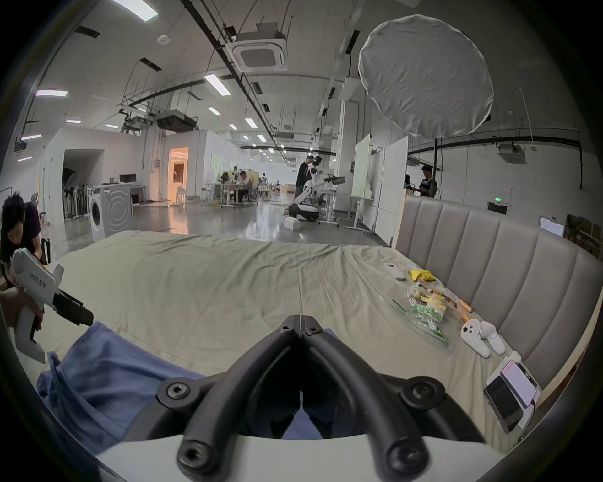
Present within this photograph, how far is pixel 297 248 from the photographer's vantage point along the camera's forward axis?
0.901 meters

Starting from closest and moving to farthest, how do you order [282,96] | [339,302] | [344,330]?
1. [344,330]
2. [339,302]
3. [282,96]

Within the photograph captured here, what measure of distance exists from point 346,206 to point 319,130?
396.0 centimetres

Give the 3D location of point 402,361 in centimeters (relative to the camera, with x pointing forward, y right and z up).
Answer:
(28.7, 21.7, -26.0)

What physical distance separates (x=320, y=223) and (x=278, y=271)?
3416mm

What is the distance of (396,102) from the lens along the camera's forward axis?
78.9 cm

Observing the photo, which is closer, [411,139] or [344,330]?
[344,330]

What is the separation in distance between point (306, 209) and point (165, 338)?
384.1cm

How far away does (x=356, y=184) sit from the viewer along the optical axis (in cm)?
400.8

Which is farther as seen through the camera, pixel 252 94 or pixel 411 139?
pixel 411 139

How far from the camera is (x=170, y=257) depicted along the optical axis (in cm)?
63.7

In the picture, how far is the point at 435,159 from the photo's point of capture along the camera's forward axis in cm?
105.6

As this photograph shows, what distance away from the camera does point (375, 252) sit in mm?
954

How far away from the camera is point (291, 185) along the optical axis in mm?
6905

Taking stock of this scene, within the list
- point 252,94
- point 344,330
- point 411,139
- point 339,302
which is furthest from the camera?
point 411,139

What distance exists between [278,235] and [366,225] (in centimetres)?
215.6

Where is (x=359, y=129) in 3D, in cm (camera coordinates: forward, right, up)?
(513.1, 196.4, 383.5)

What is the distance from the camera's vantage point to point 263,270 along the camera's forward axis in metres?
0.647

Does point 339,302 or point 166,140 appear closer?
point 339,302

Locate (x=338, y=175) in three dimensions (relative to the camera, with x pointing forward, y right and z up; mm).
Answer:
(5479, 1182, 2133)

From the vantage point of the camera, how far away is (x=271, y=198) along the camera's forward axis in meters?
6.821

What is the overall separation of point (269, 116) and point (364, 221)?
6.506m

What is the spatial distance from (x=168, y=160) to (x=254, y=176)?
3.865 m
